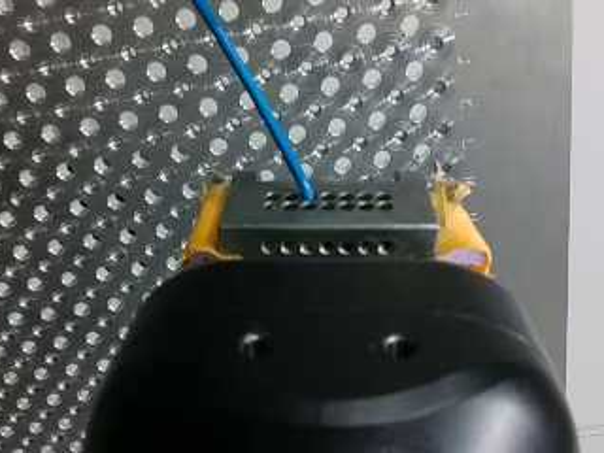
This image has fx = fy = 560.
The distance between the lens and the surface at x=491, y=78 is 26.8 centimeters.
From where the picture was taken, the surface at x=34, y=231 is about 31.0 centimeters away.
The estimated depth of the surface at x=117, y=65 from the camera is 27.0 centimeters.
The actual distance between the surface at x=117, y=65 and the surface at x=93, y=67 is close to 1.2 centimeters.
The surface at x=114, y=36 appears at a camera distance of 26.5 centimeters.
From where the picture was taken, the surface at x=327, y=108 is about 27.6 centimeters away.
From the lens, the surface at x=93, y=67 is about 27.2 centimeters away.
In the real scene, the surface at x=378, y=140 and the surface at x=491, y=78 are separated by 6.0 centimeters, point to point.
